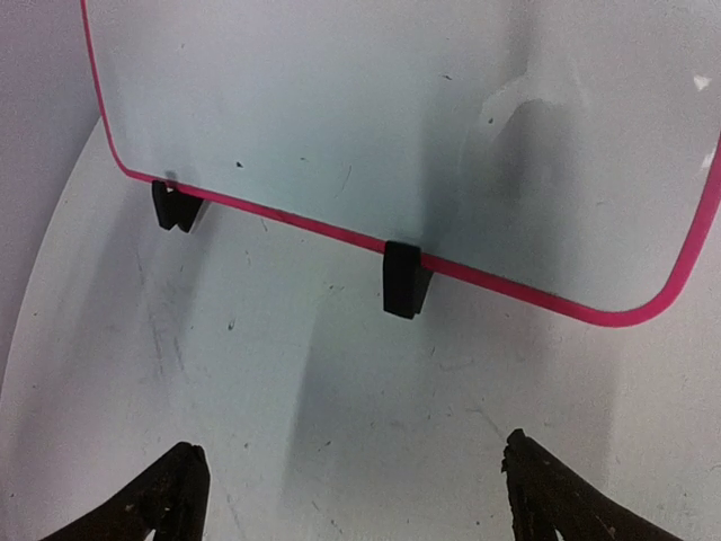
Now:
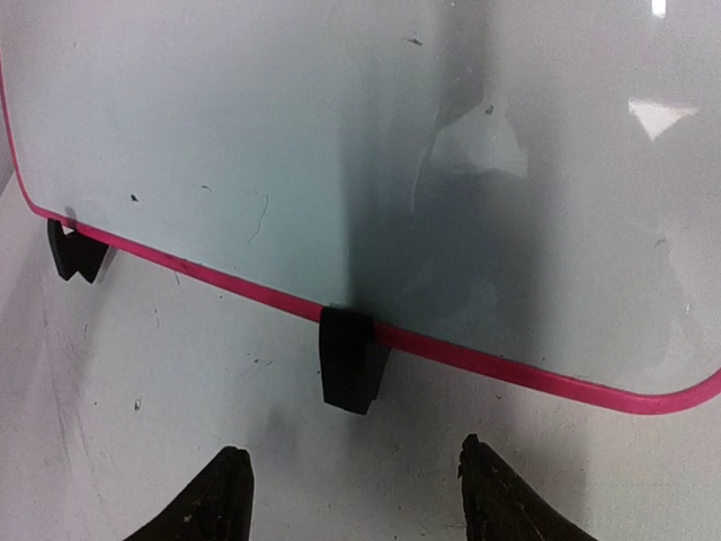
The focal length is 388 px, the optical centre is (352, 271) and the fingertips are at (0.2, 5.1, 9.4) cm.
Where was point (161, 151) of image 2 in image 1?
[265, 134]
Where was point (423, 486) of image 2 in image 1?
[450, 377]
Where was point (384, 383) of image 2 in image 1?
[427, 300]
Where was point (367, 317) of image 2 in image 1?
[415, 249]
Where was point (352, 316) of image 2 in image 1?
[405, 248]
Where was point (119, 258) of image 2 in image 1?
[212, 212]
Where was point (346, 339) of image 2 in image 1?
[402, 265]
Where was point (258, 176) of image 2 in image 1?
[340, 154]
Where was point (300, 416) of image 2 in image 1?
[363, 325]
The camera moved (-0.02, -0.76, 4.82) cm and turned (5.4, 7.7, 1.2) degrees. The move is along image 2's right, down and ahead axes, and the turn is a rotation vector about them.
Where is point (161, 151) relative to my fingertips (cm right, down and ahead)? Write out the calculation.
Match in image 1: (265, 134)
Lens distortion: too large to triangulate
Estimated depth: about 10.8 cm
Right of the camera: about -6.0 cm
Down from the camera: about -3.8 cm
From the fingertips = (right, down, depth) - fingertips = (-6.0, -3.8, 10.8) - (0.2, 5.1, 9.4) = (-6.2, -8.9, 1.4) cm
Between the fingers? no
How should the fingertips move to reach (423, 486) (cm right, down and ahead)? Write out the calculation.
Match in image 1: (450, 377)
Lens distortion: too large to triangulate
Estimated depth: about 10.4 cm
Right of the camera: about 2.1 cm
Down from the camera: about 6.5 cm
From the fingertips = (right, down, depth) - fingertips = (2.1, 6.5, 10.4) - (0.2, 5.1, 9.4) = (1.9, 1.4, 1.0) cm
Between the fingers? maybe
